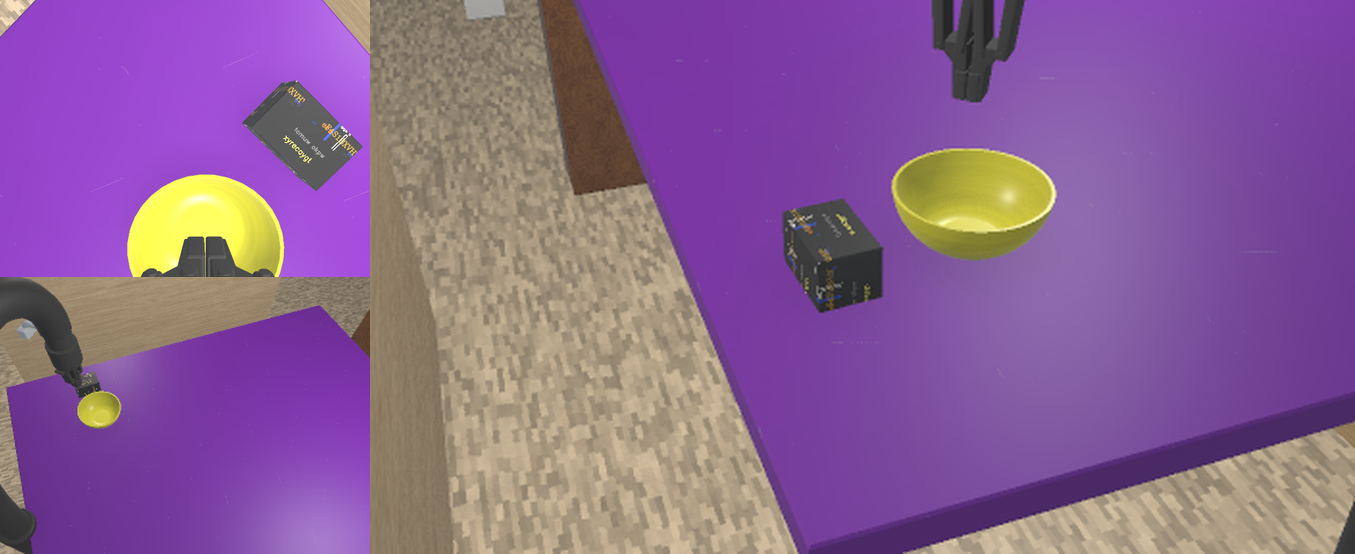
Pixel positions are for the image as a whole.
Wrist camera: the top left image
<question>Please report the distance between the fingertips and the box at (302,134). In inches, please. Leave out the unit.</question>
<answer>5.6</answer>
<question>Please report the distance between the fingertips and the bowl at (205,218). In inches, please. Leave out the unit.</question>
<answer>5.9</answer>
